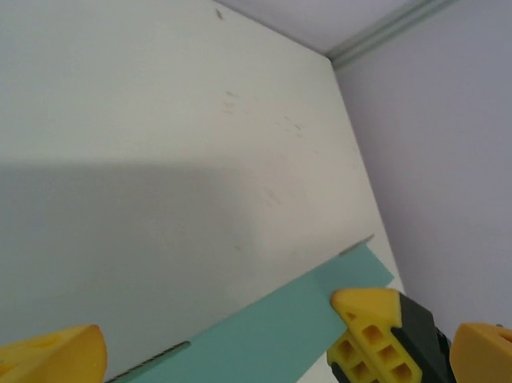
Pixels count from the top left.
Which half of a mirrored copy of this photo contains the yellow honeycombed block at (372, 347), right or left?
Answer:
left
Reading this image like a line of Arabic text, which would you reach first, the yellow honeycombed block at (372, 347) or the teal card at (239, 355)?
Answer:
the yellow honeycombed block
